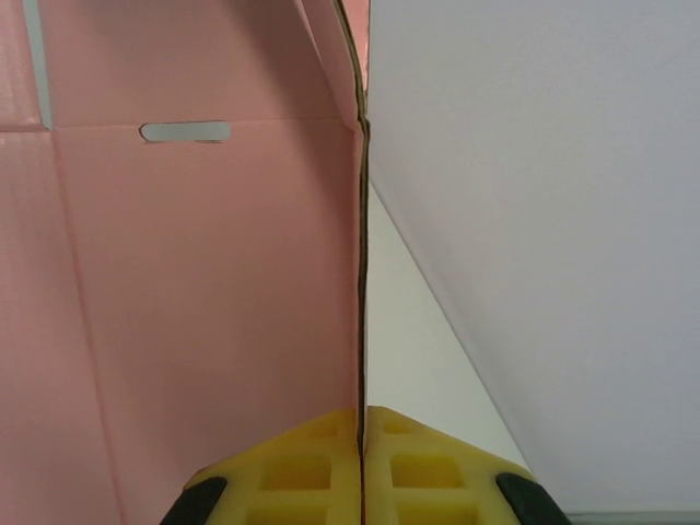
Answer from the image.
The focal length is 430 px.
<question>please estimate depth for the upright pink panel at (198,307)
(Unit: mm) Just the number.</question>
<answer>125</answer>
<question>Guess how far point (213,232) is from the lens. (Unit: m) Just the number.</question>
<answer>0.122</answer>
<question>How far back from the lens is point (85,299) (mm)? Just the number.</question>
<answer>122</answer>
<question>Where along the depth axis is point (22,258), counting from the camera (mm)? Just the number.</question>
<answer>118</answer>
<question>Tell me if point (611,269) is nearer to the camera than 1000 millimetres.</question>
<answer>Yes.</answer>
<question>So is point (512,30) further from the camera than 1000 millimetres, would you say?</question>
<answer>No.</answer>
